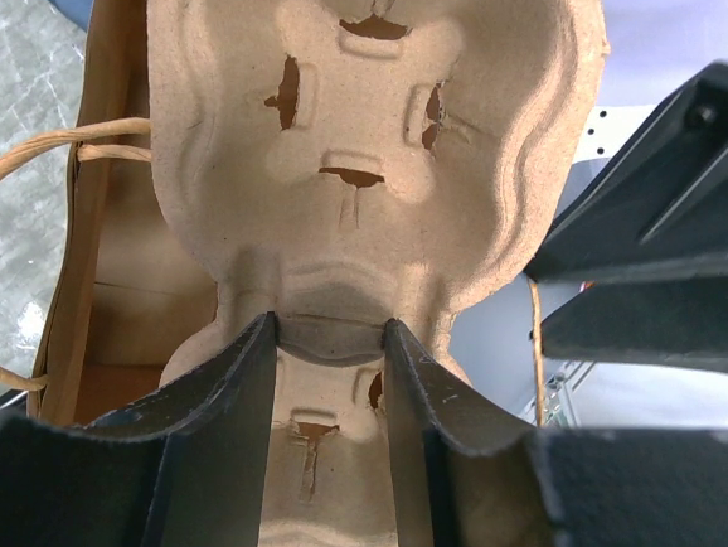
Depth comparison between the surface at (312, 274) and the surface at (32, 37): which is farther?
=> the surface at (32, 37)
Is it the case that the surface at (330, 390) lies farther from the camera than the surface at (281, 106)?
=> yes
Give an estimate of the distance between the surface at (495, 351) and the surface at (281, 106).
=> 0.674 meters
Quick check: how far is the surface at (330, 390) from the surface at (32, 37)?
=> 0.377 meters
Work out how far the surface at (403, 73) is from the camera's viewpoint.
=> 0.153 meters
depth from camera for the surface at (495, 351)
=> 0.759 meters
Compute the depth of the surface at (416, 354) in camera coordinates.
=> 0.109 meters
